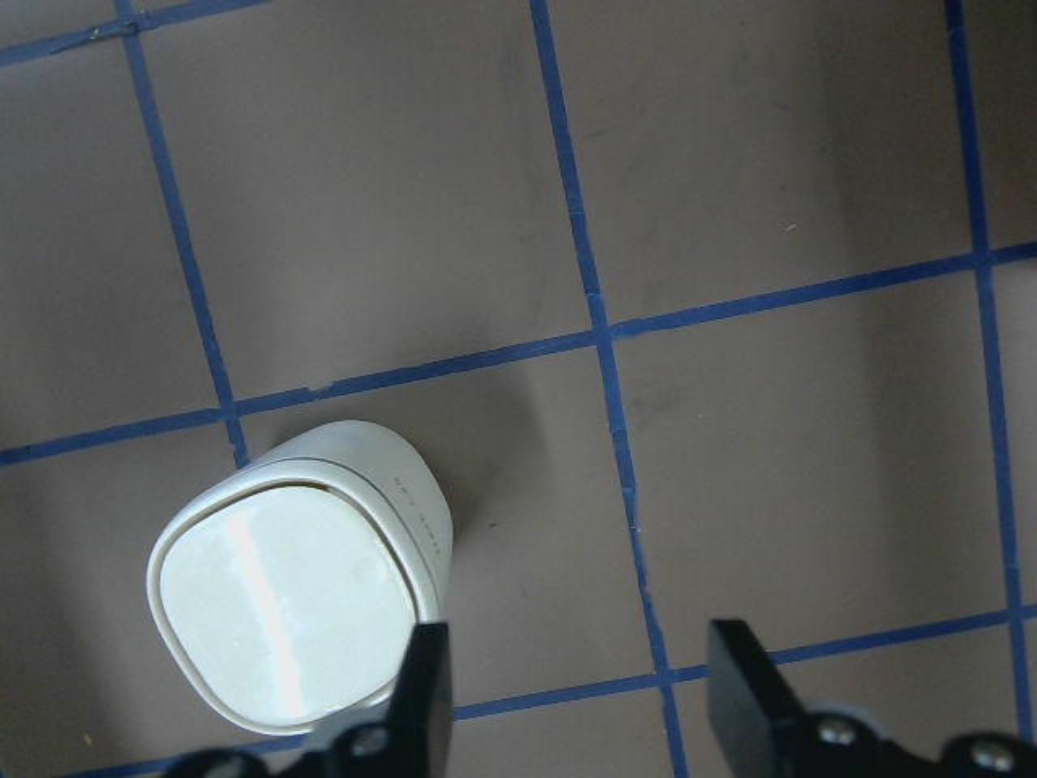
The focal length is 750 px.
The span of the lid at pixel [285, 603] from edge to edge is twelve centimetres.
